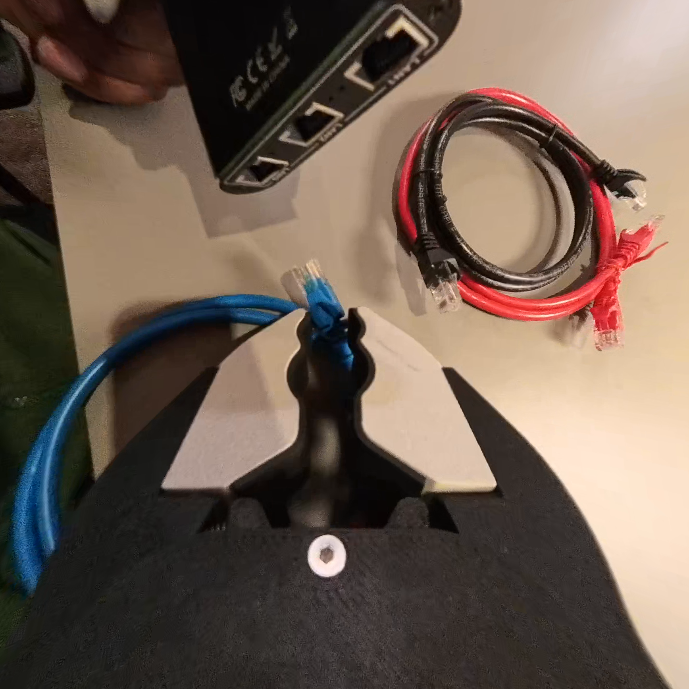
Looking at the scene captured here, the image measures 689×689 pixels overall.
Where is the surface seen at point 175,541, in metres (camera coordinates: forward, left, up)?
(0.055, 0.029, -0.034)

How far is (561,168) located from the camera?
0.203 metres

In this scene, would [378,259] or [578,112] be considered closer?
[378,259]

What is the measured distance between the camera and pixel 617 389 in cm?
19.4

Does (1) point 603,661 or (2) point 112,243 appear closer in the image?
(1) point 603,661

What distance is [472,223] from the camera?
189 mm

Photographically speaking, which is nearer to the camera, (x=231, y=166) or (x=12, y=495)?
(x=231, y=166)

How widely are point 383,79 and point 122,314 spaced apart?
0.131 m

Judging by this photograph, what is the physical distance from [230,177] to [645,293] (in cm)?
25.9

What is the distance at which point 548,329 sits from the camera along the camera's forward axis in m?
0.190

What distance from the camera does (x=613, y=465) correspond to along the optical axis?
0.184 metres

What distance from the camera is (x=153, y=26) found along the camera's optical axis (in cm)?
10.4

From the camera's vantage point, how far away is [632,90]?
247 millimetres

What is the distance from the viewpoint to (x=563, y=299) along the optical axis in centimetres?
18.1

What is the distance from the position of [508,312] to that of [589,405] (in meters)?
0.073

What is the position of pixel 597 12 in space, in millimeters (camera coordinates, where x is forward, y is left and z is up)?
(254, -202, 266)

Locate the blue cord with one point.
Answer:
(326, 310)

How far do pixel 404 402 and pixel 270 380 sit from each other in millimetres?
37
